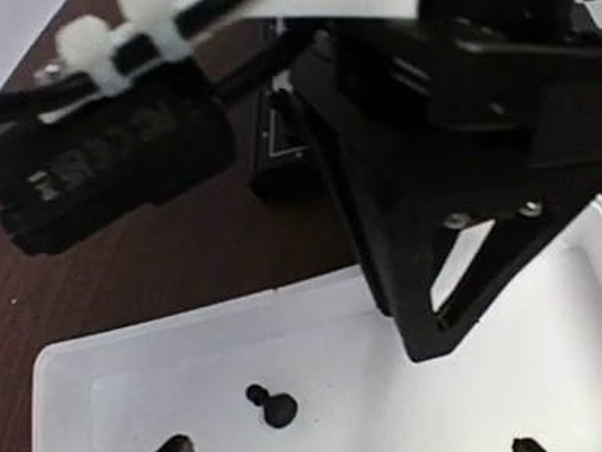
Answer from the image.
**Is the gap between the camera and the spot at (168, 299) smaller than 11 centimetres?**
No

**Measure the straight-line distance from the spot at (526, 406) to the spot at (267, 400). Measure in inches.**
4.3 inches

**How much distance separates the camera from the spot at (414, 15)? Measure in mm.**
92 millimetres

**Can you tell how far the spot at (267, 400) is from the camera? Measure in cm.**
22.5 centimetres

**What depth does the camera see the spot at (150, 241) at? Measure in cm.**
30.6 centimetres

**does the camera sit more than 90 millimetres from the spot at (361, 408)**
Yes

